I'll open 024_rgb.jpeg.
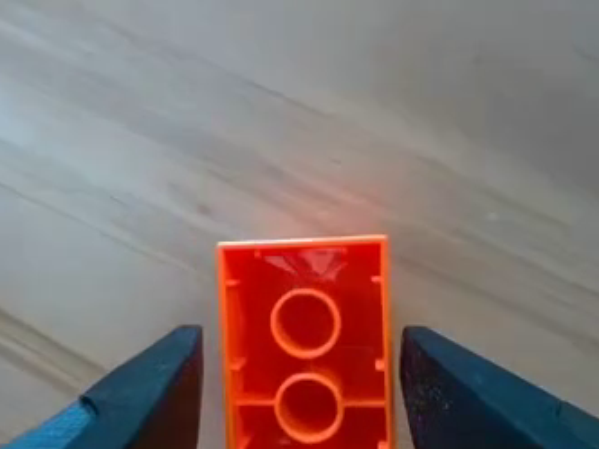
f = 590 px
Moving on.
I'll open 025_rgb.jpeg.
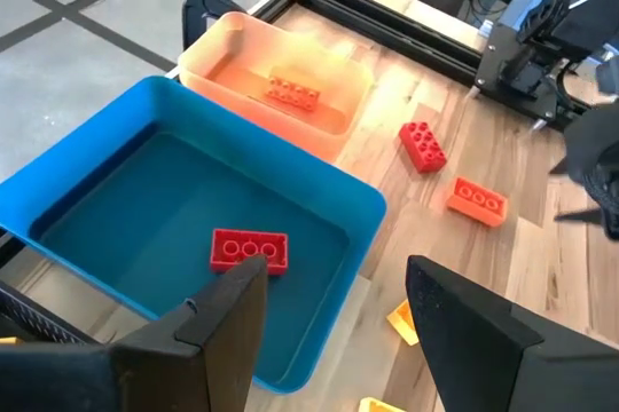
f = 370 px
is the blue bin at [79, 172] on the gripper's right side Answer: No
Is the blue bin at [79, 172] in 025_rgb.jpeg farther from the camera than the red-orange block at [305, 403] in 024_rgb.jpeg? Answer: Yes
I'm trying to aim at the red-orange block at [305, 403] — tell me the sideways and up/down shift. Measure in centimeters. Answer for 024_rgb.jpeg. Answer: left: 0.1 and down: 1.2
